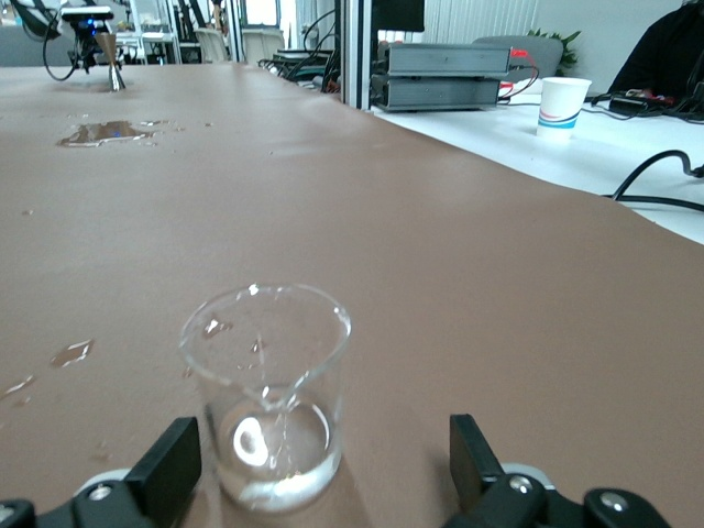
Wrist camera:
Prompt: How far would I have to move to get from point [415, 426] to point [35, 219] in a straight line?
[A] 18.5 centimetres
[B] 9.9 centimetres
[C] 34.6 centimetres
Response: C

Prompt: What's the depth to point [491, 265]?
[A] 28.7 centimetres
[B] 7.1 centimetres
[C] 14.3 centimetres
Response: A

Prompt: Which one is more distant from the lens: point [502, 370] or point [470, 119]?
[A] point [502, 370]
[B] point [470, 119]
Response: B

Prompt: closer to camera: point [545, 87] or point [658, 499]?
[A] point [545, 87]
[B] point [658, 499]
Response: B

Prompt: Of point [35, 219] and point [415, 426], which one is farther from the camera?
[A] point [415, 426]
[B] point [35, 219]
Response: B

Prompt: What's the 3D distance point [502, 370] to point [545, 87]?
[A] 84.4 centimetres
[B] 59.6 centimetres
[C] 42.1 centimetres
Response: B

